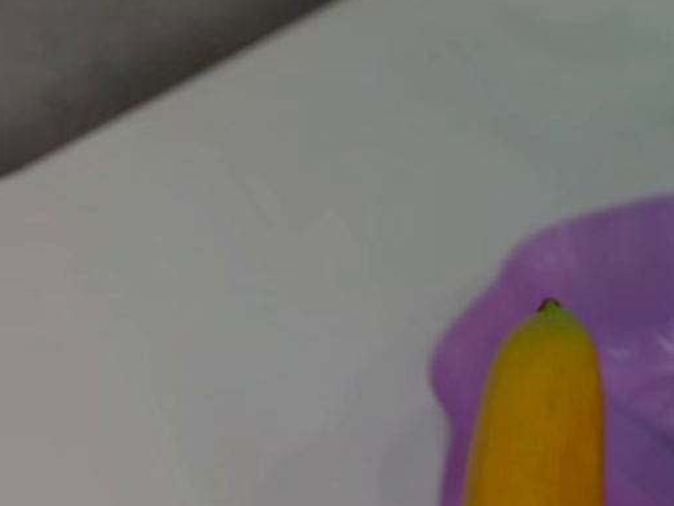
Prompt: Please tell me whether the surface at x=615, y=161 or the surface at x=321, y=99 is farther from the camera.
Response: surface at x=321, y=99

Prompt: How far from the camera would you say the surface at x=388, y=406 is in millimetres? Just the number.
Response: 373

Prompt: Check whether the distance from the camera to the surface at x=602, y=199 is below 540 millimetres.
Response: Yes.

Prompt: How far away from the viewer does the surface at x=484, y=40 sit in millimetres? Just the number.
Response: 524

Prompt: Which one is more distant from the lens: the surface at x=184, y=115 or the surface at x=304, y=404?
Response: surface at x=184, y=115

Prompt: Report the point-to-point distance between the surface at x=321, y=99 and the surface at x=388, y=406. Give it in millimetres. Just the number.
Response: 226

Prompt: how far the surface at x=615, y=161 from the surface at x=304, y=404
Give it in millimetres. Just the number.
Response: 215

